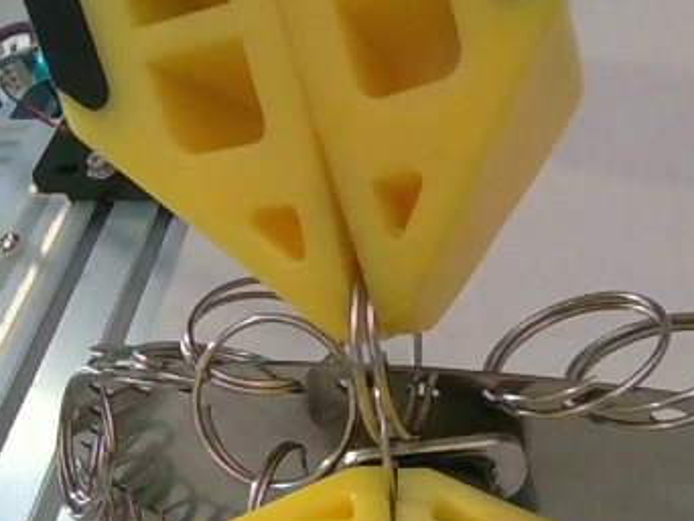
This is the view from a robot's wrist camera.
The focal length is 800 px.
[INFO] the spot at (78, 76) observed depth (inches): 3
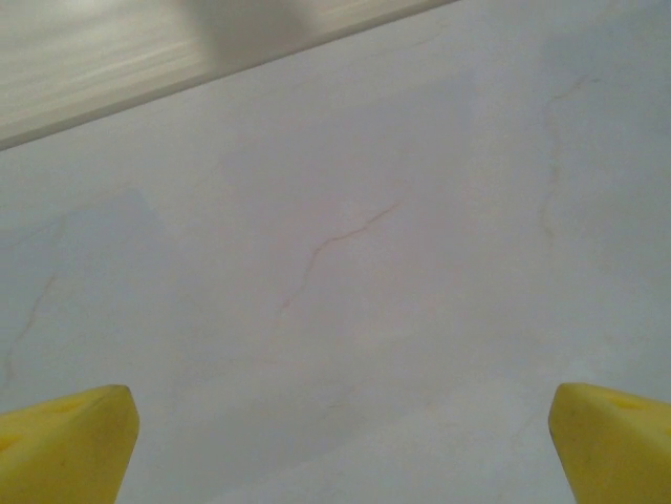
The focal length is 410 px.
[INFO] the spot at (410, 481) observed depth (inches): 8
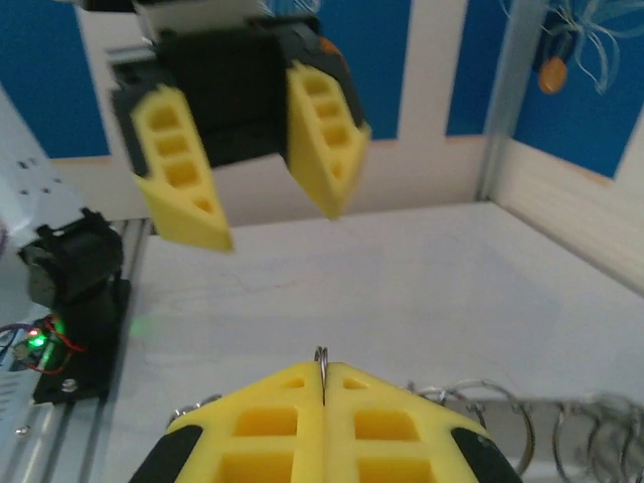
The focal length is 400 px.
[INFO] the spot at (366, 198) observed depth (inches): 34
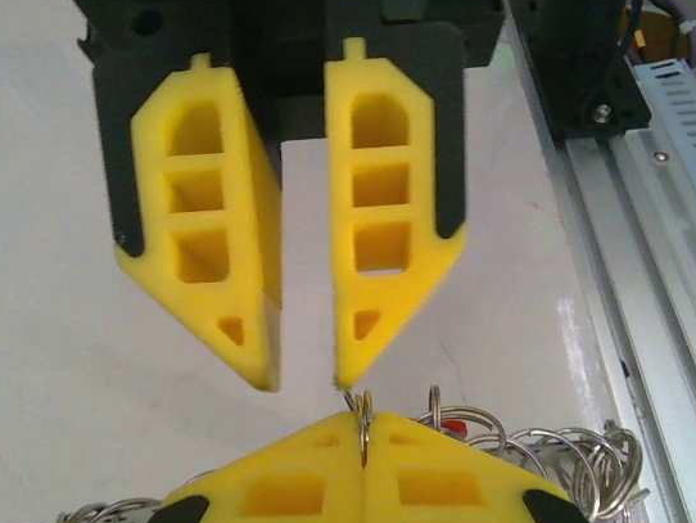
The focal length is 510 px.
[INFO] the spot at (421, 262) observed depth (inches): 4
